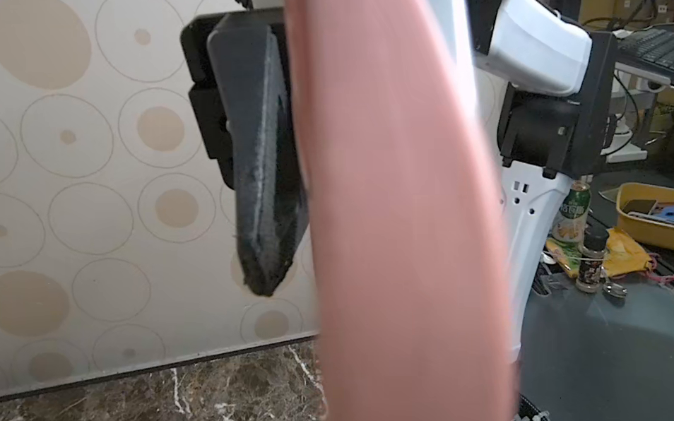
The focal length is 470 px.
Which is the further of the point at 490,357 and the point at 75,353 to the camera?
the point at 75,353

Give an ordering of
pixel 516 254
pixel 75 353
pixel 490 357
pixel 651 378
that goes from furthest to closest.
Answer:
1. pixel 75 353
2. pixel 651 378
3. pixel 516 254
4. pixel 490 357

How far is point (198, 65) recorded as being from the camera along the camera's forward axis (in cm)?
17.0

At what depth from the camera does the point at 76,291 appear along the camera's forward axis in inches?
29.05

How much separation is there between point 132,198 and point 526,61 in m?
0.557

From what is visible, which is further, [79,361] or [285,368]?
[79,361]

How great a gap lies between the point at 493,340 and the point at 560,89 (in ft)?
1.398

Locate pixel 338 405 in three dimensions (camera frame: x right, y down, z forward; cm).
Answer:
(0.0, 2.1, 5.5)

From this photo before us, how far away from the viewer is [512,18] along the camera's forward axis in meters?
0.327

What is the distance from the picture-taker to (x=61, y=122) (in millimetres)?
645

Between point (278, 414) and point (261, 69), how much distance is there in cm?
57.5

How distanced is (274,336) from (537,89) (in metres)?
0.588

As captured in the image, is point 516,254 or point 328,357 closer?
point 328,357

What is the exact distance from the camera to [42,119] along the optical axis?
64.0cm

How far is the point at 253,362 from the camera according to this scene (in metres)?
0.724

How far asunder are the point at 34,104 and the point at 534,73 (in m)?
0.592

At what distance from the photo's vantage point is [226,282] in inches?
30.60

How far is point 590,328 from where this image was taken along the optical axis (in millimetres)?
733

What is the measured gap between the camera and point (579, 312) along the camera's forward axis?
2.515ft

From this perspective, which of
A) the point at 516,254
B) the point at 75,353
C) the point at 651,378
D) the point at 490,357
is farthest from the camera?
the point at 75,353

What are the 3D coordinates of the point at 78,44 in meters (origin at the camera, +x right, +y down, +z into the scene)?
(-0.311, -0.188, 0.614)

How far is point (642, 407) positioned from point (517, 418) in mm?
173

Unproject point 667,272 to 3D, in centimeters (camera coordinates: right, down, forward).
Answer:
(64.0, 11.2, 85.6)
